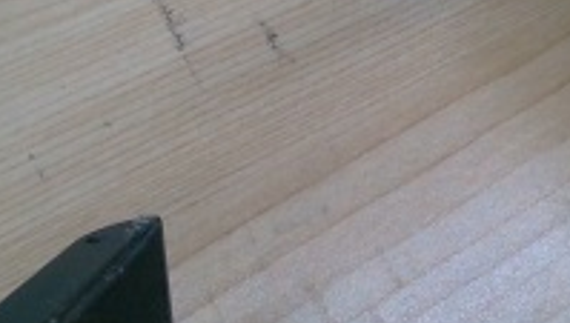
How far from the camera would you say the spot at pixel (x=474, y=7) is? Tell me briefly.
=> Roughly 15 cm from the viewpoint.
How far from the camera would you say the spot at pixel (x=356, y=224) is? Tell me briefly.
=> Roughly 13 cm from the viewpoint.
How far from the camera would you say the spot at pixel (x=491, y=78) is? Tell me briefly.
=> Roughly 14 cm from the viewpoint.
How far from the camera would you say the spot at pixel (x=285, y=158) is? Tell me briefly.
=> Roughly 14 cm from the viewpoint.
